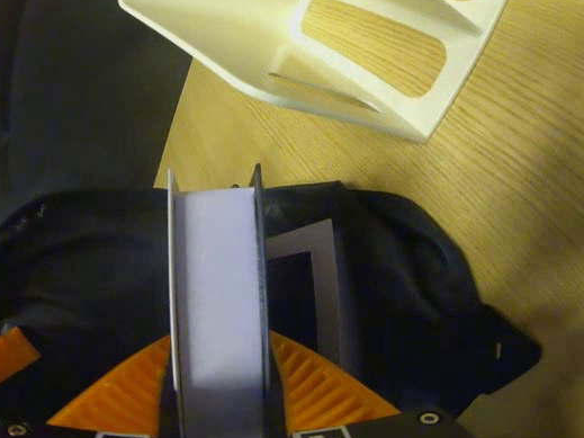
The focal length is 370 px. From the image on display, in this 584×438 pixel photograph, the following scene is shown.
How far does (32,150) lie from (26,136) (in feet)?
0.12

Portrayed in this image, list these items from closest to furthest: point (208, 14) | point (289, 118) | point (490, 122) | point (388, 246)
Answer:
point (490, 122), point (388, 246), point (208, 14), point (289, 118)

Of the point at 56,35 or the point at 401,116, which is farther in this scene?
the point at 56,35

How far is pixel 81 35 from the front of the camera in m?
0.41

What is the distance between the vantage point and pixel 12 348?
0.15 meters

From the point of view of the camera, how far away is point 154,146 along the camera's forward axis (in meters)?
0.69

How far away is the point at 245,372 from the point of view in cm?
11.1

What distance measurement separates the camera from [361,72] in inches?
9.96

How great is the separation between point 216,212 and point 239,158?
318mm

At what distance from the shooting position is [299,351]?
0.415 feet

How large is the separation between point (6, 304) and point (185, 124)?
0.51m

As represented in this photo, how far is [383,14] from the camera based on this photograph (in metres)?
0.23

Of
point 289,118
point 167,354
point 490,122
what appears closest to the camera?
point 167,354

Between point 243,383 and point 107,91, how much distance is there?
1.978 feet

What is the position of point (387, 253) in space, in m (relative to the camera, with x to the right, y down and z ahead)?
(0.060, 0.025, 0.217)

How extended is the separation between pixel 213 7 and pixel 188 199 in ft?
0.85

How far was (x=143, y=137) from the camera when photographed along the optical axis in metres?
0.66

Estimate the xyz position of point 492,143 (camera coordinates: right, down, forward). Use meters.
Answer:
(0.116, -0.044, 0.178)

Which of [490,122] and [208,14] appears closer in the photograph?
[490,122]

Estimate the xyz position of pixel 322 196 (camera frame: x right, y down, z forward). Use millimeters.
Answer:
(23, -19, 270)

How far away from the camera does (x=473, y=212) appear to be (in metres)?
0.19

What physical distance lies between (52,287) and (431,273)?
0.736 feet

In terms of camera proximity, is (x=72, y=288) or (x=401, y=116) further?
(x=401, y=116)
